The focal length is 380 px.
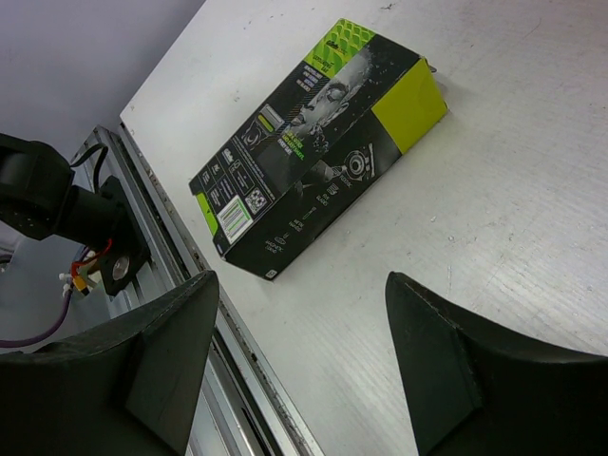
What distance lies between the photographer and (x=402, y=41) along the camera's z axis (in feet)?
1.027

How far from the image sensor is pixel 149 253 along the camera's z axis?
40.6 centimetres

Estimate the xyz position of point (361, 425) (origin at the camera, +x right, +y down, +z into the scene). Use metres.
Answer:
(0.034, 0.112, 0.210)

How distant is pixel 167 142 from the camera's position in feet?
1.607

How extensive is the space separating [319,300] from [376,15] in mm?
268

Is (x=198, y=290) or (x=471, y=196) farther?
(x=471, y=196)

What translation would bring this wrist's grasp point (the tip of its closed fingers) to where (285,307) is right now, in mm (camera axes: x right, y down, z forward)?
(-9, 40, 124)

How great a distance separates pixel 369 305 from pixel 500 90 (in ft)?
0.538

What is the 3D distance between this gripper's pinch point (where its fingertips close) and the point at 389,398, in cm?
10.9

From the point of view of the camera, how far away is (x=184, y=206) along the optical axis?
404 mm

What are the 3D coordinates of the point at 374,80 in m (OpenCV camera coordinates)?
(0.045, -0.092, 0.233)

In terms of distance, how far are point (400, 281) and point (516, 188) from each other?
0.130 m

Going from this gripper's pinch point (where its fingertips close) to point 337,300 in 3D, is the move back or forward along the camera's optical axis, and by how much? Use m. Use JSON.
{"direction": "forward", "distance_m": 0.101}

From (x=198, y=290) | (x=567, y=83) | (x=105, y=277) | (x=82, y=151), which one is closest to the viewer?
(x=198, y=290)

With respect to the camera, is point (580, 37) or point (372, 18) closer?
point (580, 37)

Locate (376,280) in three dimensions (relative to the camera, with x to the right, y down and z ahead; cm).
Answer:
(4.8, 3.5, 24.0)

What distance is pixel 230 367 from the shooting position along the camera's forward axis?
0.287m

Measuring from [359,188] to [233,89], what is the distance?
256mm

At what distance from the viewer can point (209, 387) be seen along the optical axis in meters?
0.285

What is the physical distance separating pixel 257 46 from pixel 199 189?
24.6 centimetres

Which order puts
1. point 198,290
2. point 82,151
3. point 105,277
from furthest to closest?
point 82,151 > point 105,277 > point 198,290

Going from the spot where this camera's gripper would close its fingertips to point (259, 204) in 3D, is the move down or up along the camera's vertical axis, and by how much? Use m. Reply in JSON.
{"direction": "up", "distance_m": 0.033}

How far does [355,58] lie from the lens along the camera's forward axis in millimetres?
253

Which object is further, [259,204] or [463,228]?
[259,204]

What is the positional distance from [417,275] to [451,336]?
14.9 cm

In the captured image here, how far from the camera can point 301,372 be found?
245 millimetres

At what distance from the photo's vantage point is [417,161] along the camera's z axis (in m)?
0.258
